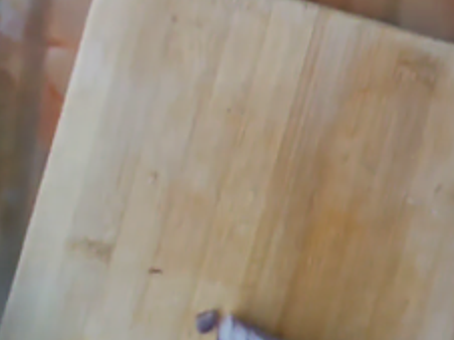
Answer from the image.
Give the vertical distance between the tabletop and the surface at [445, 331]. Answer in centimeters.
1.7
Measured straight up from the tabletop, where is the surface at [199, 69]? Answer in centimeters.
1.8
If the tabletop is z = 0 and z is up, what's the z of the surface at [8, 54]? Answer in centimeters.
0.0
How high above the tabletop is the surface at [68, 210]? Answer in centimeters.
1.8
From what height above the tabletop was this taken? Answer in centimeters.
42.1
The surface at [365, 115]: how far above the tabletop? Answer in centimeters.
1.7
